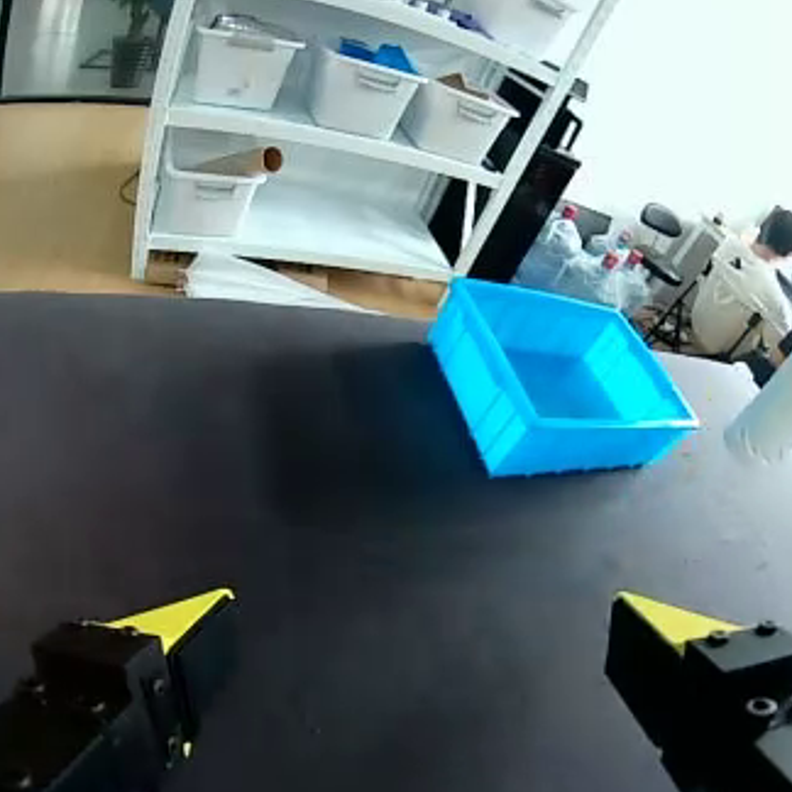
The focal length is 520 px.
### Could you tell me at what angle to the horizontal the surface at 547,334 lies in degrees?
Roughly 83°

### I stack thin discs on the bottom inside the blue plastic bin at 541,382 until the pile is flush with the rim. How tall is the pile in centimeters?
Roughly 6.6 centimeters

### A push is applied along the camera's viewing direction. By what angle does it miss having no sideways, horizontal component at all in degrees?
Roughly 49°

